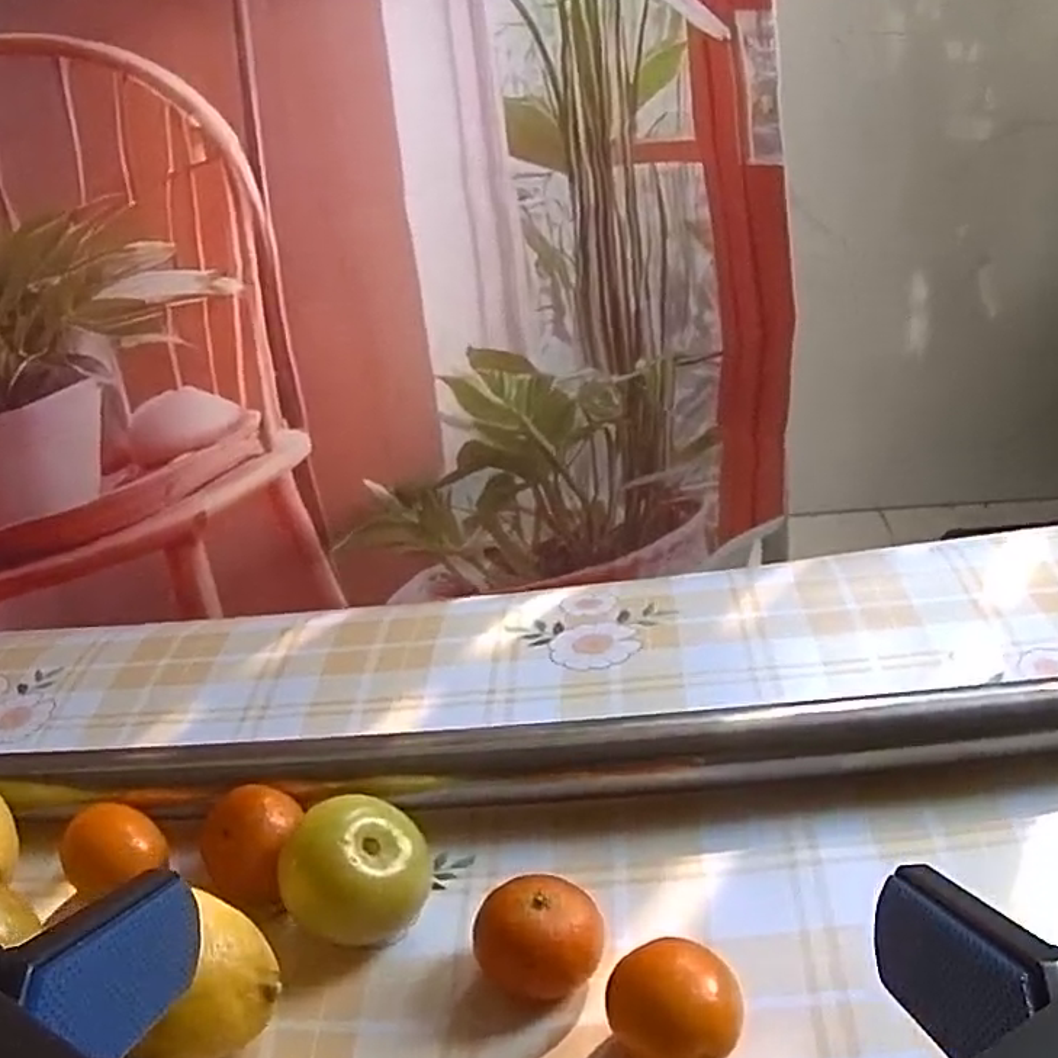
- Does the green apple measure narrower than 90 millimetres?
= Yes.
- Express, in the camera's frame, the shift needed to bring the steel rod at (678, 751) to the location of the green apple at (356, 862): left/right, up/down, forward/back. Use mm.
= left by 100, down by 28 and back by 47
